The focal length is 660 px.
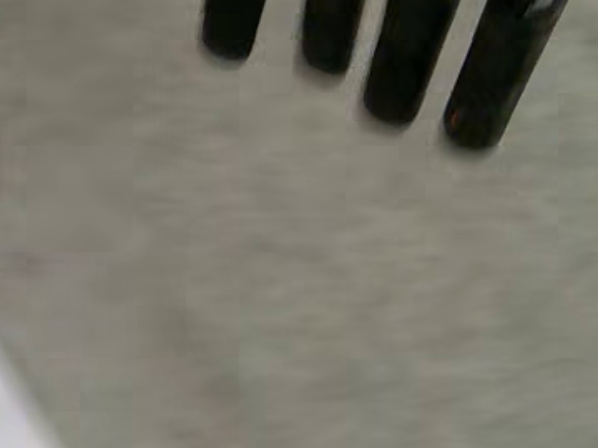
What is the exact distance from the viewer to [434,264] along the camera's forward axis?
1.791 feet

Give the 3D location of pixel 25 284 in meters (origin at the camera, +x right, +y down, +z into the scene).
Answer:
(-0.239, 0.053, 0.553)

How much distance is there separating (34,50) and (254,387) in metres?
0.34

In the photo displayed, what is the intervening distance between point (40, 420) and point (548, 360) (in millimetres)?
435

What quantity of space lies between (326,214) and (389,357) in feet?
0.42

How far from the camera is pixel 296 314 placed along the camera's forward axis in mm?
551

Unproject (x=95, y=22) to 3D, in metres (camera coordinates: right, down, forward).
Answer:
(-0.170, -0.169, 0.534)

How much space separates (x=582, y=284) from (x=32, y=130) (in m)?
0.47

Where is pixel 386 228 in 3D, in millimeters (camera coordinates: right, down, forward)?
(70, 3, 544)

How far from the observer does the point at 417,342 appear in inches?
21.70

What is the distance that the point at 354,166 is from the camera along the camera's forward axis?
541 millimetres

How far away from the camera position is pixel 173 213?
1.791 ft

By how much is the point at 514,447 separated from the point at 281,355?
204 mm

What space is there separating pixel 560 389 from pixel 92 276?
39.9cm

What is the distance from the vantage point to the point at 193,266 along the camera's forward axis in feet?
1.80

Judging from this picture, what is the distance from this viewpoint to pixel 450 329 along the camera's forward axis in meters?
0.55

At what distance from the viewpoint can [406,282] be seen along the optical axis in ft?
1.80

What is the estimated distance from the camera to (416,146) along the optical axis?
1.768ft
